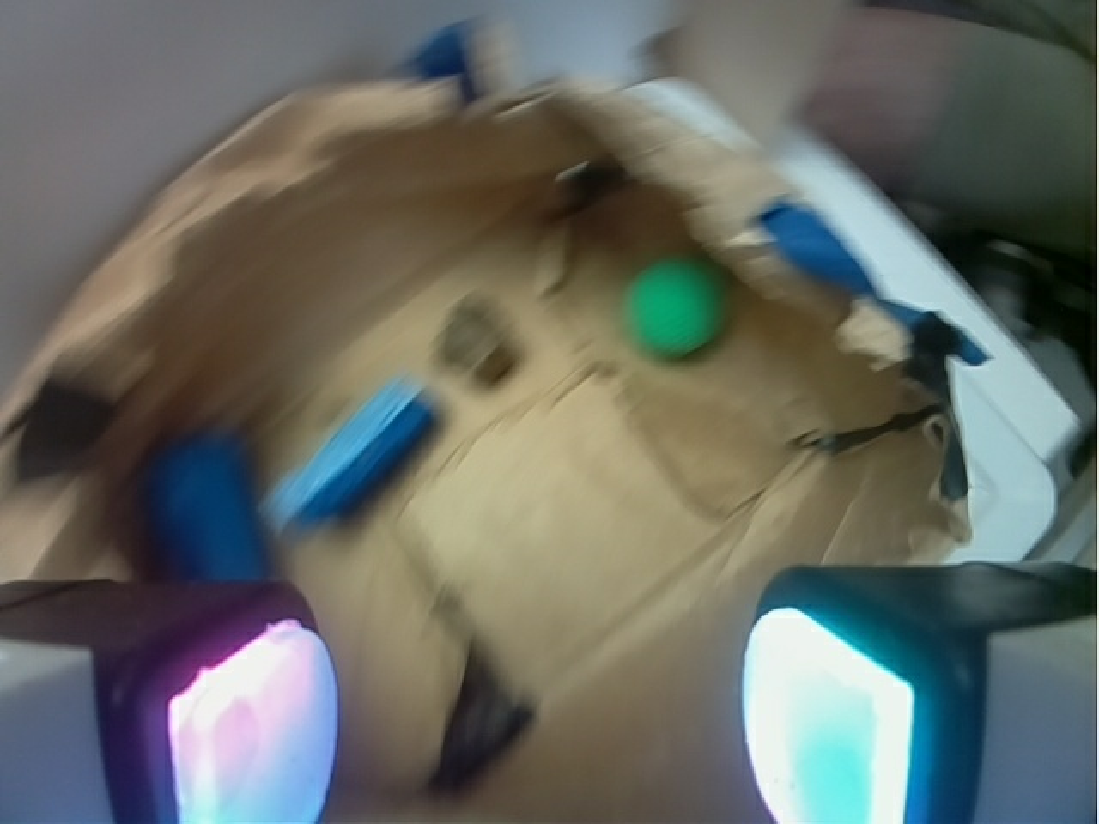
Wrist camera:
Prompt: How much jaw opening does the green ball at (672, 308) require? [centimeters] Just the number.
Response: 4.1

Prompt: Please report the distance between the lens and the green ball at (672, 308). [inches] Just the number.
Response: 8.9

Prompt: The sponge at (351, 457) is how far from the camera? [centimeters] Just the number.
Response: 21.0

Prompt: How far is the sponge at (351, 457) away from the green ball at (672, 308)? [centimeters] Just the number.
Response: 13.7

